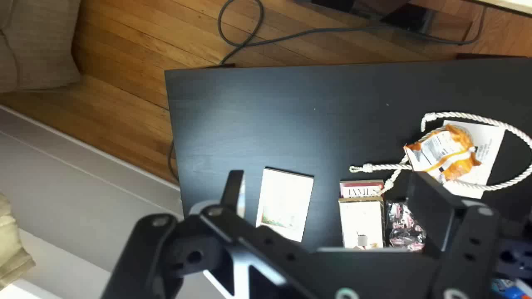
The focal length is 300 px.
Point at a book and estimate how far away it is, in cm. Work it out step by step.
Location: (285, 186)
Edges: (259, 199), (307, 209)
Apparent span = √((307 - 259)² + (209 - 199)²) = 49 px
Physical span ≈ 13.6 cm
Depth = focal length × physical span / apparent span = 300 × 13.6 / 49 = 83.3 cm
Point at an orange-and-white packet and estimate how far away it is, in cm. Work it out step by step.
Location: (440, 155)
Edges: (431, 133), (455, 179)
Apparent span = √((455 - 431)² + (179 - 133)²) = 52 px
Physical span ≈ 11.3 cm
Depth = focal length × physical span / apparent span = 300 × 11.3 / 52 = 65.2 cm
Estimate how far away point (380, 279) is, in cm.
8.5
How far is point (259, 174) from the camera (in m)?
0.830
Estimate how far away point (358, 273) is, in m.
0.086
